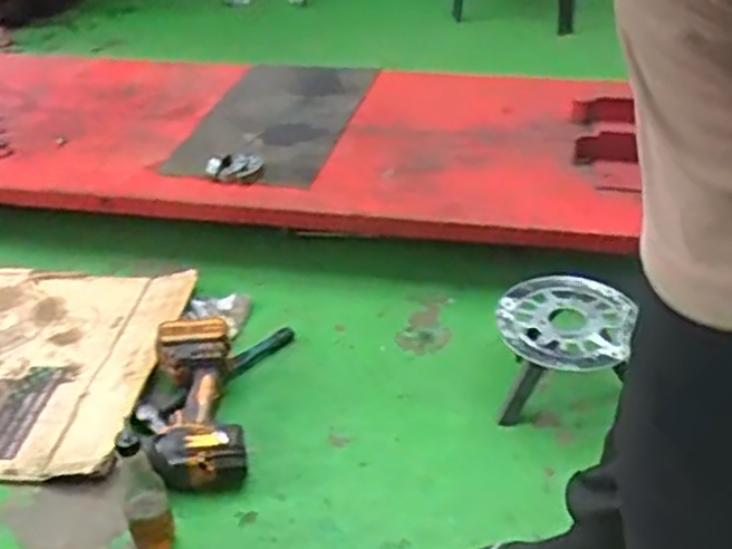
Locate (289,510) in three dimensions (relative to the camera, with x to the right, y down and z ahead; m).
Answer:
(-0.106, 0.326, 1.080)

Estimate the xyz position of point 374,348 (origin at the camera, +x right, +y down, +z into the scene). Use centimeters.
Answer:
(1.4, 12.7, 134.4)

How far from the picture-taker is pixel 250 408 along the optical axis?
1201 mm

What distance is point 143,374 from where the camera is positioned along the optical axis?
1.256 metres

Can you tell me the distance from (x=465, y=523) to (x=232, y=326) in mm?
582

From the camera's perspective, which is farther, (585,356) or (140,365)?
(140,365)

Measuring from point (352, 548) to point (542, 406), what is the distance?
369 mm

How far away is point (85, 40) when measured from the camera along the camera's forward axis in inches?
103.88

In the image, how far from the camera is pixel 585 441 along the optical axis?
115.7cm

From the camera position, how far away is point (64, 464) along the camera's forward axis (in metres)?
1.119

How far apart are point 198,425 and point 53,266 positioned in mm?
646

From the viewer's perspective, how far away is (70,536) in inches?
41.19

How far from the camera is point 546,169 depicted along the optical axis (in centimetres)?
152.7

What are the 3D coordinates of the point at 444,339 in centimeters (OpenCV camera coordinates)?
(13.6, 11.3, 135.2)

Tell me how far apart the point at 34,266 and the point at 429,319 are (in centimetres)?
81.3

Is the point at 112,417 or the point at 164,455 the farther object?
the point at 112,417

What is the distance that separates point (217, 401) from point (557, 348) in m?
0.508

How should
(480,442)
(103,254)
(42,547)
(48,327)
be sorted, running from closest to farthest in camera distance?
(42,547) < (480,442) < (48,327) < (103,254)

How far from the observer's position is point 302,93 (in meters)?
1.858

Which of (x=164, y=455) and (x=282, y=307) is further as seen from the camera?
(x=282, y=307)

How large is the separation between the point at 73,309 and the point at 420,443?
27.28 inches

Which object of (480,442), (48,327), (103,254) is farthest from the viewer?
(103,254)

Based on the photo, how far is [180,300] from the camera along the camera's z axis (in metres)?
1.410
